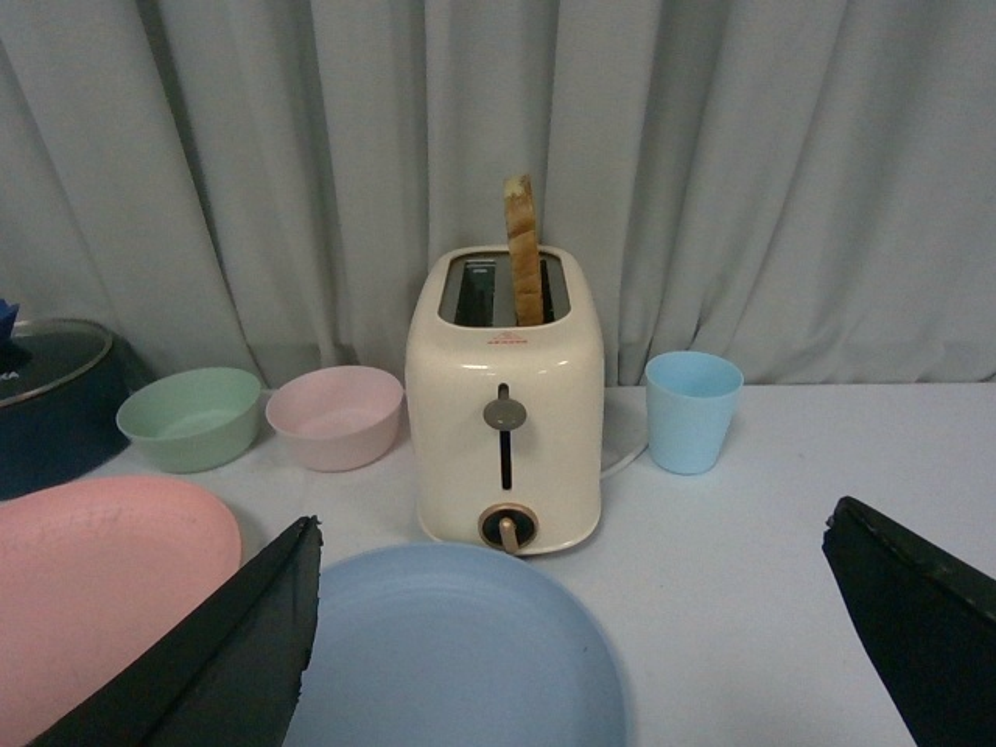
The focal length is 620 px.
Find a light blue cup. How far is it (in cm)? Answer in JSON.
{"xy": [676, 413], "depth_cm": 47.5}
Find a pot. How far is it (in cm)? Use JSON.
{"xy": [64, 389], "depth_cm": 49.3}
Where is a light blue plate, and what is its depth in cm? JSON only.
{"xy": [452, 645], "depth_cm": 36.9}
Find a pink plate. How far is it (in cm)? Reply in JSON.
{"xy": [109, 559], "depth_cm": 44.0}
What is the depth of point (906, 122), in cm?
47.4
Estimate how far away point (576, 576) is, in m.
0.42
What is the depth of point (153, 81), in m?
0.47
